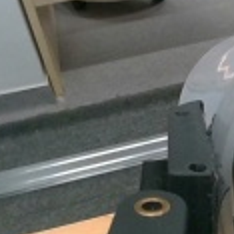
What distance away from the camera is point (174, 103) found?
136.0 centimetres

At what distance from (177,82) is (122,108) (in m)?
0.20

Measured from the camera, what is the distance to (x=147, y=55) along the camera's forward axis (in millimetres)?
1571

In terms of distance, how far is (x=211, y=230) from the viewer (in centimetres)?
8.1

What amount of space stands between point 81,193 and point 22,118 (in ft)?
1.23

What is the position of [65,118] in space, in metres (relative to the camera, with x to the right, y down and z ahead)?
(-0.156, 0.006, 1.393)

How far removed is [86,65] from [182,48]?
1.149ft

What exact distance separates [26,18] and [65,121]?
32.5 cm

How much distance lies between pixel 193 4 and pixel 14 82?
813 millimetres

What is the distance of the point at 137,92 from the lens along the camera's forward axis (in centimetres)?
142.9

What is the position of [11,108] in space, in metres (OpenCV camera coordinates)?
(-0.336, -0.026, 1.464)

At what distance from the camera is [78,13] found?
184.9 cm

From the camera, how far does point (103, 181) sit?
118.5 centimetres

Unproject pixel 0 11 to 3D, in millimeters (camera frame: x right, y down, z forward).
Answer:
(-310, -289, 1229)

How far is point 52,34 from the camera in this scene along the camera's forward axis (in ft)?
5.18

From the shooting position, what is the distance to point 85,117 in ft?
4.54

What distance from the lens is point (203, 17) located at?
169.0 centimetres
